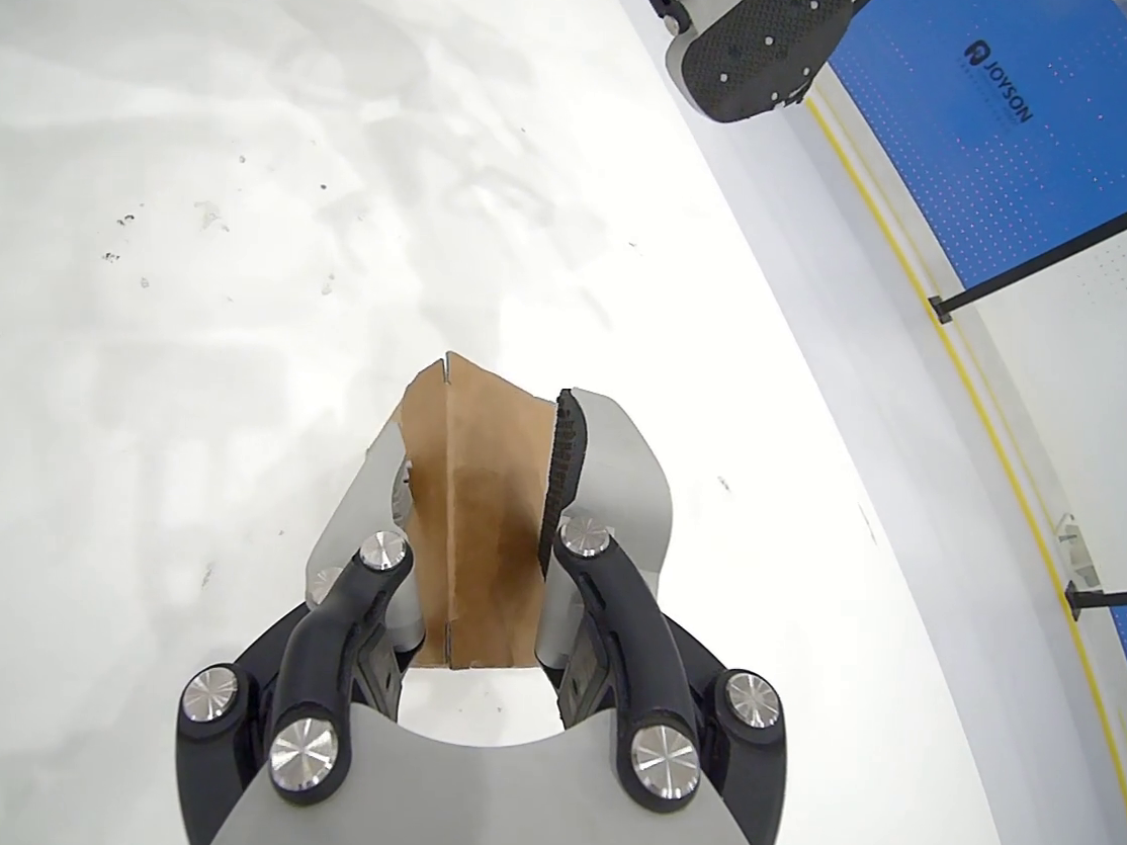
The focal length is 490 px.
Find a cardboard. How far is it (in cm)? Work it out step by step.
Position in the image: (477, 439)
Edges: (457, 668), (478, 367)
Apparent size = √((478 − 457)² + (668 − 367)²) = 302 px
Actual size ≈ 7.5 cm
Depth = focal length × actual size / apparent size = 490 × 7.5 / 302 = 12.2 cm
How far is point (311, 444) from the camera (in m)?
0.217
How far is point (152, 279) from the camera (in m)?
0.213
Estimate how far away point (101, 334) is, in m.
0.199
